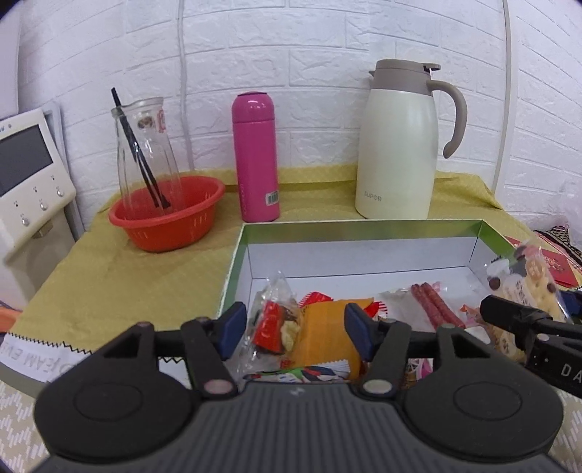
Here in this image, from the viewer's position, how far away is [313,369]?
0.480ft

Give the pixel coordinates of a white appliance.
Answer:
(29, 175)

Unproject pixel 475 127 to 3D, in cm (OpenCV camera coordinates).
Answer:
(38.2, -24.8, 45.9)

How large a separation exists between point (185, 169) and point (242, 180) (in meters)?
0.148

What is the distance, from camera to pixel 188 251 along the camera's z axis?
13.80 inches

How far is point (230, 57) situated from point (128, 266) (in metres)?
0.367

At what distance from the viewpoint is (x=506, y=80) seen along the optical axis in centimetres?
39.8

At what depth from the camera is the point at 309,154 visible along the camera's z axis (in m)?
0.472

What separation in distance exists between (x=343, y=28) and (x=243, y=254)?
1.356 feet

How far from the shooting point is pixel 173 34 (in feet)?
1.073

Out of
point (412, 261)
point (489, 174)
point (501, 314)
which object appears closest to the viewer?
point (501, 314)

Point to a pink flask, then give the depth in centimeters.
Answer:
(255, 156), 37.8 centimeters

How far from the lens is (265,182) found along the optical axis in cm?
40.1

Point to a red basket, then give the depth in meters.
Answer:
[167,218], 0.304 meters

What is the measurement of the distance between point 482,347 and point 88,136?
0.630 metres

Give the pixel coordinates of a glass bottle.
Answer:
(146,153)

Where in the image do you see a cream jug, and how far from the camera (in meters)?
(397, 146), 0.362 meters

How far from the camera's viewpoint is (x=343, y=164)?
0.485 metres

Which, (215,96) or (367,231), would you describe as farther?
(215,96)

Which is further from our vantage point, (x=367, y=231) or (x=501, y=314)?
(x=367, y=231)

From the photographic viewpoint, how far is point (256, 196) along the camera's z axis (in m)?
0.405

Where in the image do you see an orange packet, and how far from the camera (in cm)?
[324,331], 19.0 cm

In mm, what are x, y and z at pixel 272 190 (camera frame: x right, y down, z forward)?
(-42, -79, 412)
